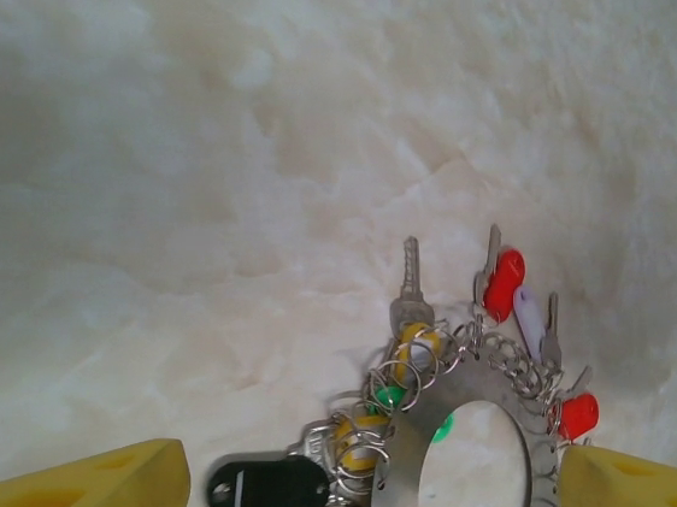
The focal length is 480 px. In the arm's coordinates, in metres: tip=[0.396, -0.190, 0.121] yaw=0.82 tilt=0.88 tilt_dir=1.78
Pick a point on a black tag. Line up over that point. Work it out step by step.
Black tag: pixel (269, 488)
Where the gripper would land: (214, 433)
Gap right in the picture ≈ 0.021 m
Gap up in the picture ≈ -0.021 m
Picture right, in the arm's axes = (cos(yaw), sin(yaw)) = (cos(0.82), sin(0.82)) = (0.682, 0.731)
Picture up, in the arm's axes = (-sin(yaw), cos(yaw)) = (-0.731, 0.682)
Move = gap right * picture right + gap up * picture up = 0.021 * (0.682, 0.731) + (-0.021) * (-0.731, 0.682) = (0.030, 0.001) m
New position = tip + move = (0.396, -0.190) + (0.030, 0.001) = (0.426, -0.189) m
Length of the move = sqrt(0.030^2 + 0.001^2) = 0.030 m
Lined up before the move (within 0.02 m)? 0.030 >= 0.02, so no
